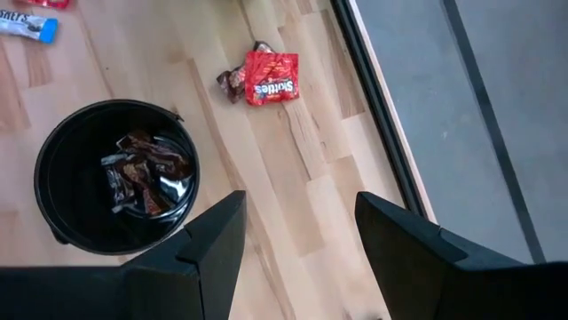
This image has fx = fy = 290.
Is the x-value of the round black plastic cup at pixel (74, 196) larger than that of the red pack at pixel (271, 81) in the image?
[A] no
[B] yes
[A] no

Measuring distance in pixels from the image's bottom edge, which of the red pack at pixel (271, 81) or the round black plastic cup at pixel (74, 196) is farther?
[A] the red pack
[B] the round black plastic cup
[A] the red pack

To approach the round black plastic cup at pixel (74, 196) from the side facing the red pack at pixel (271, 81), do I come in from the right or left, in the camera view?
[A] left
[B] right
[B] right

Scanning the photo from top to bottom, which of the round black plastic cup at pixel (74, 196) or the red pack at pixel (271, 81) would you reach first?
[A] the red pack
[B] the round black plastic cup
[A] the red pack

